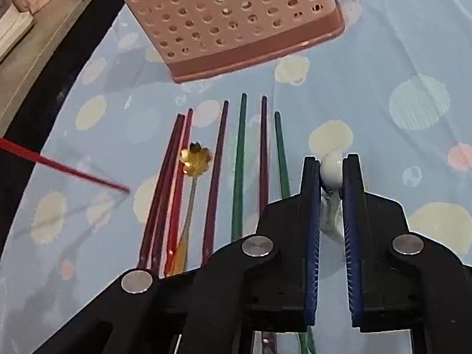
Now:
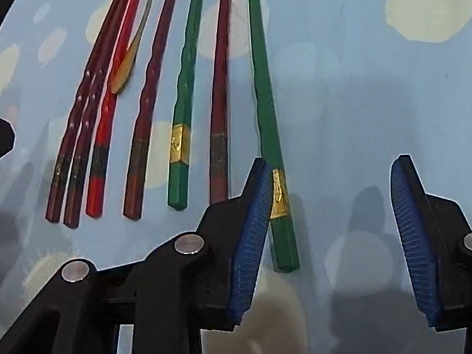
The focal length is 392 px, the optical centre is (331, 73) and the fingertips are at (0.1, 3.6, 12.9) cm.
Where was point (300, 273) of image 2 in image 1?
out of view
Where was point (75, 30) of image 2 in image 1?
[123, 200]
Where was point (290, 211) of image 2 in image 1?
out of view
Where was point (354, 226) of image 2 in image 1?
out of view
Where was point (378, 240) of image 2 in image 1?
out of view
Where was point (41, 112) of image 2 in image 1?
[100, 276]
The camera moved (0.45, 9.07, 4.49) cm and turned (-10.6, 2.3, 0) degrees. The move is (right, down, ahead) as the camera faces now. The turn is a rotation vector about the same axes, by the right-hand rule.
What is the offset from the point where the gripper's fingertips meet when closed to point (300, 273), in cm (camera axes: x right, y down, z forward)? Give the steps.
Match in image 1: out of view, so can't triangulate
Depth by eye ≈ 12.7 cm
Right of the camera ≈ -1.1 cm
Down from the camera ≈ 7.2 cm
From the fingertips = (right, down, depth) - fingertips = (-1.1, 7.2, 12.7) - (0.1, 3.6, 12.9) = (-1.2, 3.6, -0.2) cm
Between the fingers? no
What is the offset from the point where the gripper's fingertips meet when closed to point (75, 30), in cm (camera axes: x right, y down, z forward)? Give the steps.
Match in image 1: (123, 200)
Lens distortion: too large to triangulate
Depth by eye ≈ 25.4 cm
Right of the camera ≈ -19.7 cm
Down from the camera ≈ -3.3 cm
From the fingertips = (right, down, depth) - fingertips = (-19.7, -3.3, 25.4) - (0.1, 3.6, 12.9) = (-19.8, -6.9, 12.5) cm
Between the fingers? no
